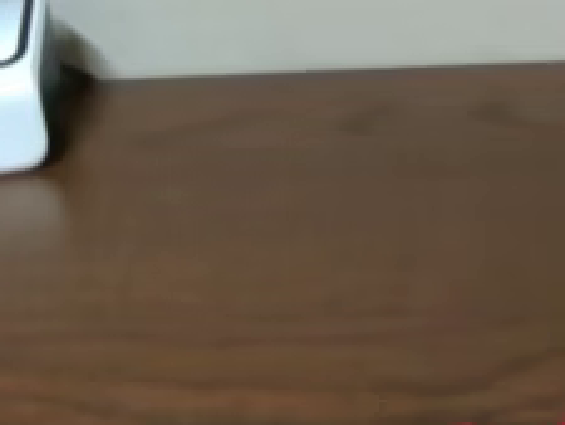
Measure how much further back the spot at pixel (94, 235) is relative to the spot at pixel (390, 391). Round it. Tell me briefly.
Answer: 11 cm behind.
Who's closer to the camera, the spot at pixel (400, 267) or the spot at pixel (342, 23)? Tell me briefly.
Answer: That's the spot at pixel (400, 267).
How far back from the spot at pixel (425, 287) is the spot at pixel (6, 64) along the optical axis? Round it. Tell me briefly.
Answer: I'd say 11 cm.
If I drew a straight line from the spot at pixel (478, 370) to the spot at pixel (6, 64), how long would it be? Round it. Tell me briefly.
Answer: I'd say 33 cm.
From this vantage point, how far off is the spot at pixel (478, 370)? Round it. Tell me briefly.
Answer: Its depth is about 34 cm.
